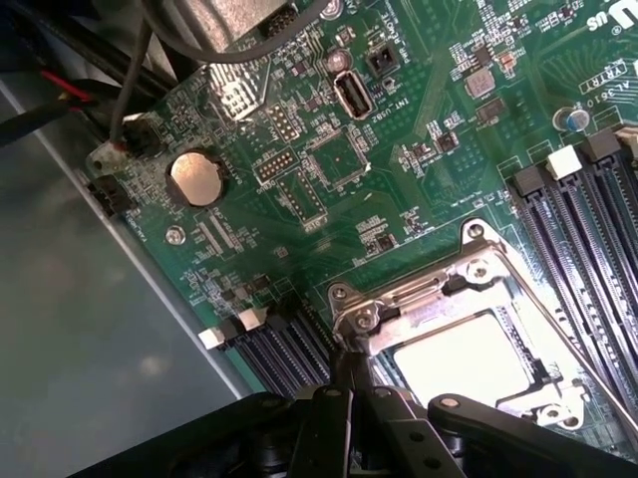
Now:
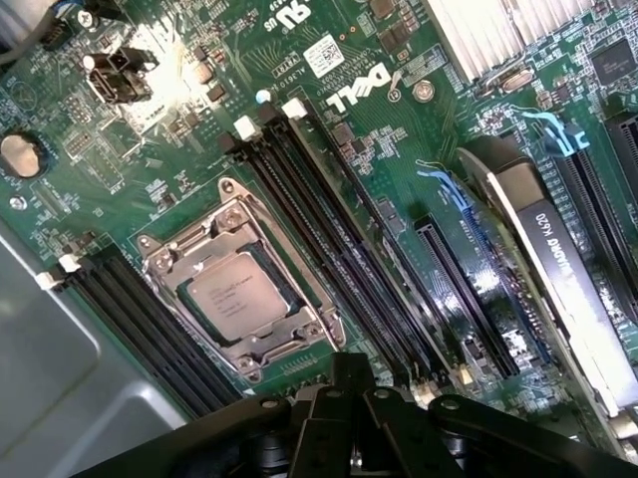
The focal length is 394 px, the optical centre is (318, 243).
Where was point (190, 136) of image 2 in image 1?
[438, 165]
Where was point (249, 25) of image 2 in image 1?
[565, 21]
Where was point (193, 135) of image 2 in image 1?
[442, 164]
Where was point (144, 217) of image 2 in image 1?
[344, 262]
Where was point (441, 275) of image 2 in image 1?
out of view
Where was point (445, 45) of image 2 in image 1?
out of view
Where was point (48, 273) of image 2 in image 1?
[217, 329]
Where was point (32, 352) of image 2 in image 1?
hidden
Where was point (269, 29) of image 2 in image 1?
[593, 27]
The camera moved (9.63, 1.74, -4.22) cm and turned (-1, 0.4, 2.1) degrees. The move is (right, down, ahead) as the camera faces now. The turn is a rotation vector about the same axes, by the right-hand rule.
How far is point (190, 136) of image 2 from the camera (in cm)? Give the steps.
In image 1: (438, 165)
Lens distortion: small
With the camera's turn undone = (438, 165) rotated by (1, -0.4, -2.1) degrees = (432, 154)
Disparity in x = 432 - 190 = 242 px
Pixels from centre = 432 - 318 = 114 px
Depth = (focal length * move right - pixels from centre * move ahead) / disparity = (394 * 9.63 - 114 * (-4.22)) / 242 = (3794.22 - (-481.08)) / 242 = 4275.3 / 242 = 17.7 cm
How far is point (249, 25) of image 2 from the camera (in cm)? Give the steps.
In image 1: (565, 21)
Lens distortion: small
With the camera's turn undone = (565, 21) rotated by (1, -0.4, -2.1) degrees = (555, 4)
Disparity in x = 555 - 249 = 306 px
Pixels from centre = 555 - 318 = 237 px
Depth = (focal length * move right - pixels from centre * move ahead) / disparity = (394 * 9.63 - 237 * (-4.22)) / 306 = (3794.22 - (-1000.14)) / 306 = 4794.36 / 306 = 15.7 cm
